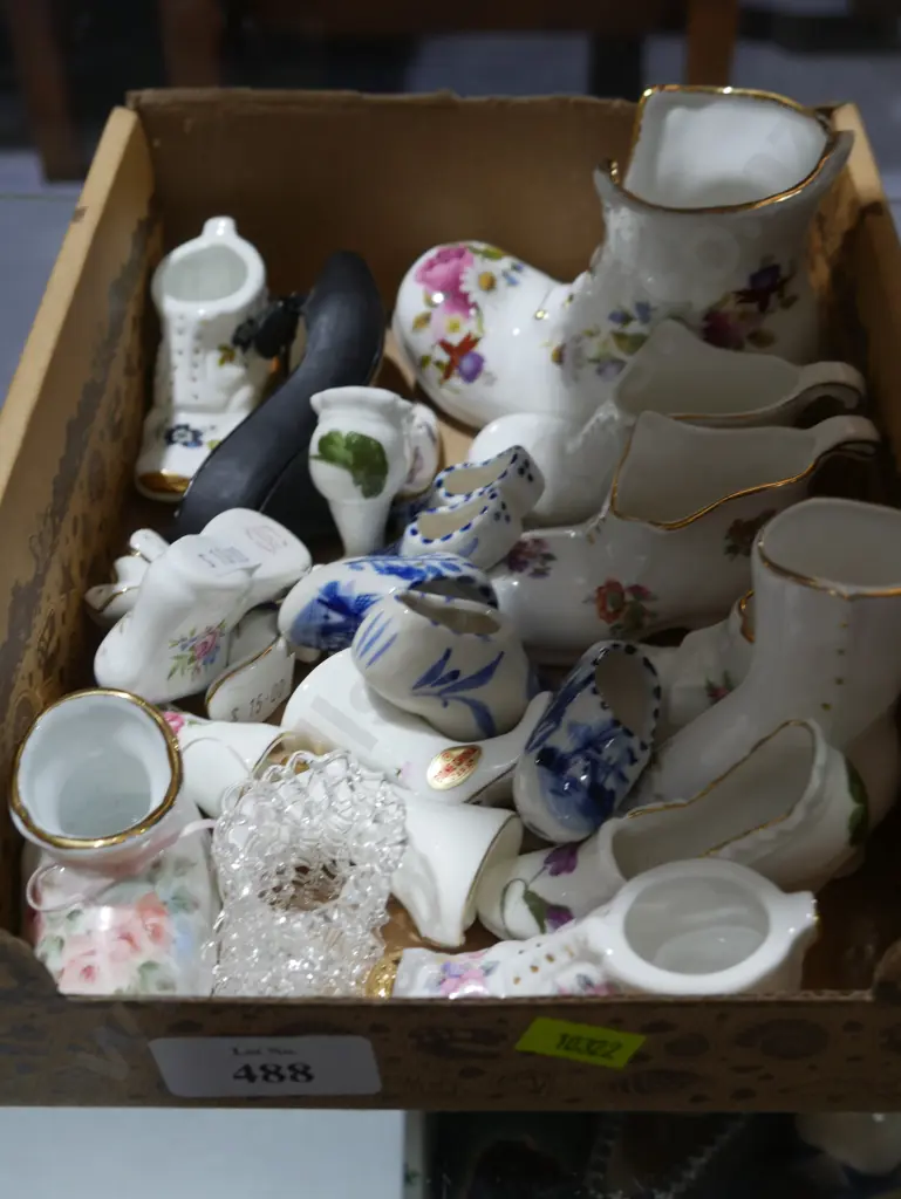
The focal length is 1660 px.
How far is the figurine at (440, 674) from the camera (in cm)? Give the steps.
Edges: (354, 663), (529, 664)
Physical size ≈ 4.9 cm
Size in pixels = √((529 - 354)² + (664 - 663)²) = 175 px
Depth = focal length · physical size / size in pixels = 1660 · 4.9 / 175 = 46.5 cm
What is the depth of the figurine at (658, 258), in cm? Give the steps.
Edges: (397, 290), (840, 171)
Physical size ≈ 16.7 cm
Size in pixels = √((840 - 397)² + (290 - 171)²) = 459 px
Depth = focal length · physical size / size in pixels = 1660 · 16.7 / 459 = 60.4 cm
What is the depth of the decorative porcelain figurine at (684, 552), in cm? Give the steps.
Edges: (500, 606), (876, 433)
Physical size ≈ 13.3 cm
Size in pixels = √((876 - 500)² + (606 - 433)²) = 414 px
Depth = focal length · physical size / size in pixels = 1660 · 13.3 / 414 = 53.3 cm
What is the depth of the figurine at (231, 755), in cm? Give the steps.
Edges: (173, 732), (285, 733)
Physical size ≈ 3.7 cm
Size in pixels = √((285 - 173)² + (733 - 732)²) = 112 px
Depth = focal length · physical size / size in pixels = 1660 · 3.7 / 112 = 54.8 cm
